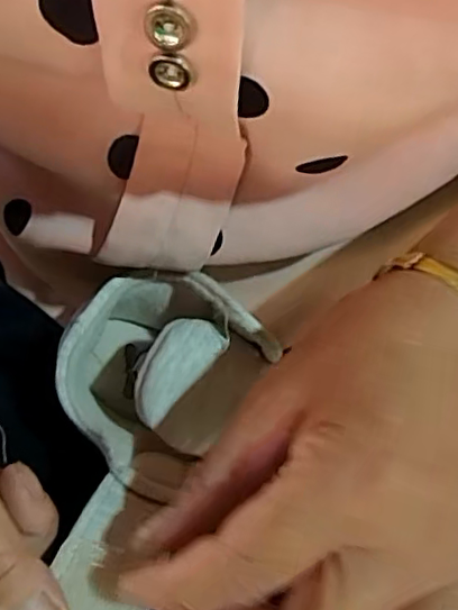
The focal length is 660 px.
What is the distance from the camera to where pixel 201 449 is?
0.250 meters

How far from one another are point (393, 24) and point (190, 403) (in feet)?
0.452

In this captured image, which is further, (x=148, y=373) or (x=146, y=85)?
(x=148, y=373)

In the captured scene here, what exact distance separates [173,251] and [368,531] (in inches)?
5.37

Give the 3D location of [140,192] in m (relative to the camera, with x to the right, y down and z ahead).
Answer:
(-0.033, -0.041, 0.249)

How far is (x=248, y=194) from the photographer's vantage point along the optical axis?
0.254m

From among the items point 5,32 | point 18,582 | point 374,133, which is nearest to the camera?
point 18,582

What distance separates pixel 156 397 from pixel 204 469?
0.058m

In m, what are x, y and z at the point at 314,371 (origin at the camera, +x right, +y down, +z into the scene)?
(0.024, 0.019, 0.186)

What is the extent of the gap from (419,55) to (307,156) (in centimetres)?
5.2

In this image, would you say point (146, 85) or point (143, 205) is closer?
point (146, 85)

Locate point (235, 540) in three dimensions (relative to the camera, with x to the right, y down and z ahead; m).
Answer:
(0.002, 0.059, 0.161)

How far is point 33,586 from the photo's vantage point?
182 mm

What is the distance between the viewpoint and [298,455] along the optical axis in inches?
6.50

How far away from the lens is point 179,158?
0.815 feet

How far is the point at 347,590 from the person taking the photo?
16.0 cm

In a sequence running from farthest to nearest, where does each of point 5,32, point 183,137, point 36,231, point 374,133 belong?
point 36,231, point 183,137, point 374,133, point 5,32

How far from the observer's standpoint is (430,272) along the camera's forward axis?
208mm

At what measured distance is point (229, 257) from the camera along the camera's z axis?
0.262 meters

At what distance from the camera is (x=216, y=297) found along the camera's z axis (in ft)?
0.844

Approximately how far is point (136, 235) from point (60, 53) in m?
0.070

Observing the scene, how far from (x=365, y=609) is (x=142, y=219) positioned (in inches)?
6.12

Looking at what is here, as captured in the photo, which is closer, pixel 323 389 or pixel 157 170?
pixel 323 389
